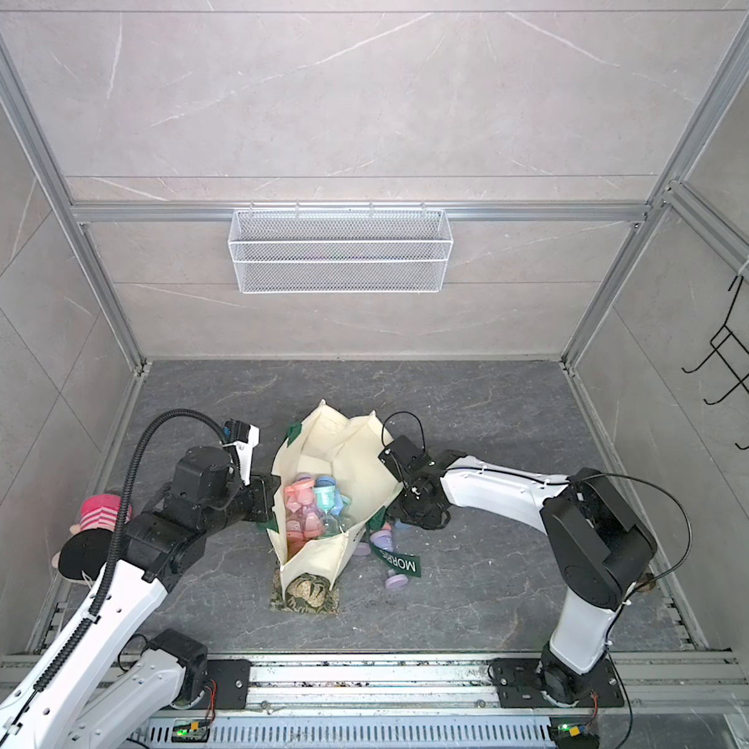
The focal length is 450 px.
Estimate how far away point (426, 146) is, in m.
0.849
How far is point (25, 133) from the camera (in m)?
0.807
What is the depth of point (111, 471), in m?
1.045
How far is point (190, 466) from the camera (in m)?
0.538
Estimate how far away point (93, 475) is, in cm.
106.9
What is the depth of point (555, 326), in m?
1.199
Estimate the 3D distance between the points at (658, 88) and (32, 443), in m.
1.288
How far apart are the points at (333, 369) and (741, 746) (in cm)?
101.9
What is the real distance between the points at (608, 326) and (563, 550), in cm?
84.3
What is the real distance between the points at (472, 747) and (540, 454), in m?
0.597
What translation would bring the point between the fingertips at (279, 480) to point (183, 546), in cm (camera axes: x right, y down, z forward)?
-8.0, 3.1, -24.0
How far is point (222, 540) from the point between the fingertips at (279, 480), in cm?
26.2
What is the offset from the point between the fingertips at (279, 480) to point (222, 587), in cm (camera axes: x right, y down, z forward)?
-12.0, 22.1, 10.3
